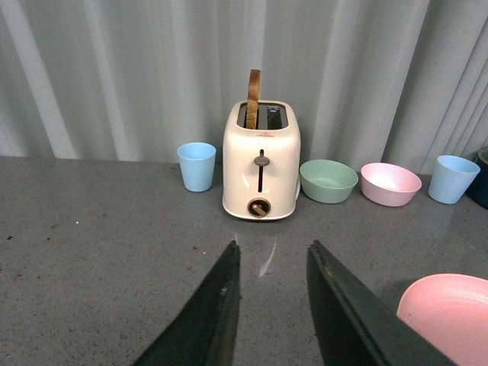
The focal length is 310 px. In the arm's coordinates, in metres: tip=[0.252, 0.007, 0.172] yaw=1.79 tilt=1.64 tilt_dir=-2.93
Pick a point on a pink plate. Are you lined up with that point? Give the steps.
Pink plate: pixel (451, 316)
Spot straight below the gripper: below the picture
Gap right in the picture: about 0.271 m
Gap up in the picture: about 0.196 m
Picture right, in the arm's axes = (cos(yaw), sin(yaw)) = (cos(1.79), sin(1.79)) = (-0.217, 0.976)
Picture up, in the arm's axes = (-sin(yaw), cos(yaw)) = (-0.976, -0.217)
Move = gap right * picture right + gap up * picture up = 0.271 * (-0.217, 0.976) + 0.196 * (-0.976, -0.217) = (-0.250, 0.222) m
New position = tip + move = (0.252, 0.007) + (-0.250, 0.222) = (0.002, 0.229) m
Length of the move = sqrt((-0.250)^2 + 0.222^2) = 0.334 m
Lined up (within 0.02 m)? 0.334 >= 0.02, so no
